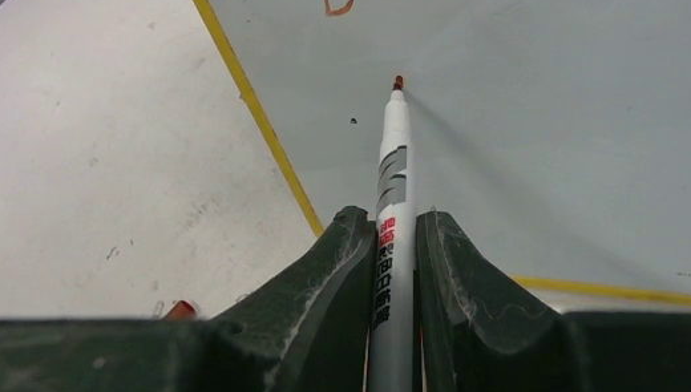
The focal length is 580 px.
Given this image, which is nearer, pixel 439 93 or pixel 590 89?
pixel 590 89

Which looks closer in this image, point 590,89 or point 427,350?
point 427,350

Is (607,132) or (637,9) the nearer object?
(637,9)

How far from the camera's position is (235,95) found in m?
0.398

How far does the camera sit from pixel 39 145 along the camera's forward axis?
474 mm

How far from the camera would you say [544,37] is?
15.9cm

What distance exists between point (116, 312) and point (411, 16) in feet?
0.911

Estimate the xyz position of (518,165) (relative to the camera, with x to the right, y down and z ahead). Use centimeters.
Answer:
(6.1, -1.1, 19.8)

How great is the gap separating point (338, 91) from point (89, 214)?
27.1cm

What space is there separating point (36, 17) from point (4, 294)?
0.278 metres

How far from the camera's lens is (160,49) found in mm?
456

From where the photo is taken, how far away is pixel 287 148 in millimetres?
243

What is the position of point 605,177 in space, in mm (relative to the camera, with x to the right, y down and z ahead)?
(87, -6, 185)

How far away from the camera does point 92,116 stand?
1.503 feet

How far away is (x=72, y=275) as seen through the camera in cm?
39.7

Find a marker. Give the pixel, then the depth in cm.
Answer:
(392, 152), 16.1 cm

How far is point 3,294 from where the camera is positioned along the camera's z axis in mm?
421

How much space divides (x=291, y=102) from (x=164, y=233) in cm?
18.8
